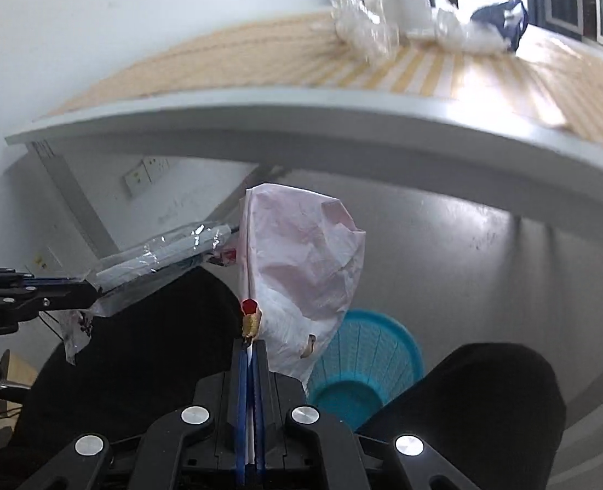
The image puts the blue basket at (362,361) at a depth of 0.758 m.
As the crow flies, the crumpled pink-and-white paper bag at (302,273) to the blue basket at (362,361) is 0.675 m.
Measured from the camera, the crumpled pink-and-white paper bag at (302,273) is 0.153 m away.
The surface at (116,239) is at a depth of 0.918 m.
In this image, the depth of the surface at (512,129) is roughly 0.168 m.
